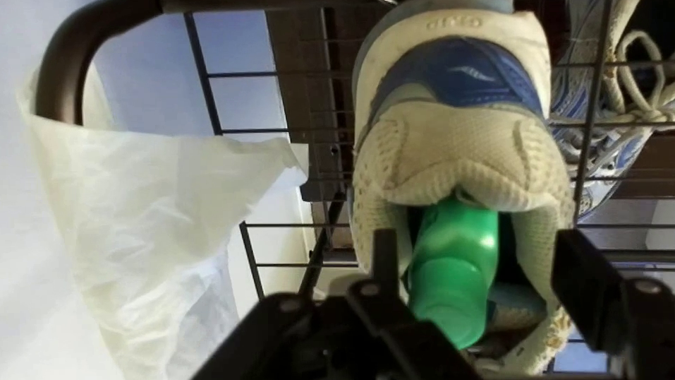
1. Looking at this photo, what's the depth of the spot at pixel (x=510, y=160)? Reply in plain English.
About 0.145 m from the camera.
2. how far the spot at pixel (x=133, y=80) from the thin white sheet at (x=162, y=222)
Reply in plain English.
0.589 m
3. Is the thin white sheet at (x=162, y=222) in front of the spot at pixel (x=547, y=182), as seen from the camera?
no
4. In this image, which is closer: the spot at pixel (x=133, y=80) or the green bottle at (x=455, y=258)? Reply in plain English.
The green bottle at (x=455, y=258) is in front.
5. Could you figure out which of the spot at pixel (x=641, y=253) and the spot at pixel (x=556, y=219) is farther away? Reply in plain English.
The spot at pixel (x=641, y=253) is deeper.
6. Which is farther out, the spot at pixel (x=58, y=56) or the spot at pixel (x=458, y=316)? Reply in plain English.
The spot at pixel (x=58, y=56), it's more distant.
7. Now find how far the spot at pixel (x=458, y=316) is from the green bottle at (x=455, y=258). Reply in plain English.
Approximately 0.017 m.
